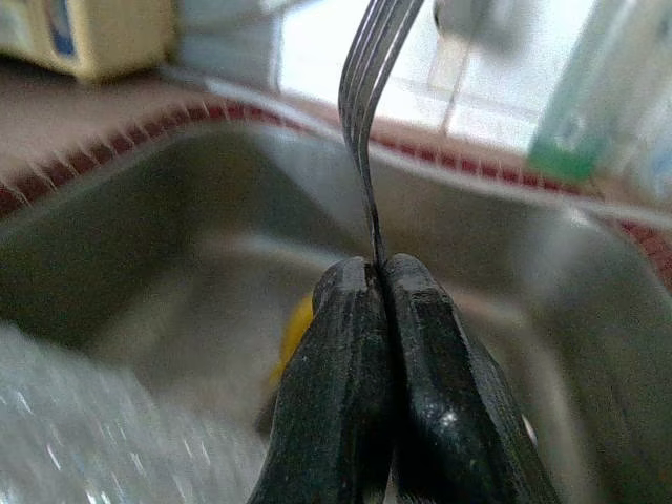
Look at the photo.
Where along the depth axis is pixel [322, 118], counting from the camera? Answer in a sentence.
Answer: I'd estimate 41.3 centimetres.
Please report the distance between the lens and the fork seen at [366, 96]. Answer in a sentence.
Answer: It's about 8.6 centimetres away.
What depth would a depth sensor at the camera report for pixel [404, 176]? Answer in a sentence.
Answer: Pixel [404, 176] sits about 38.7 centimetres away.
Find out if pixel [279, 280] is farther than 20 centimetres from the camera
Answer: Yes
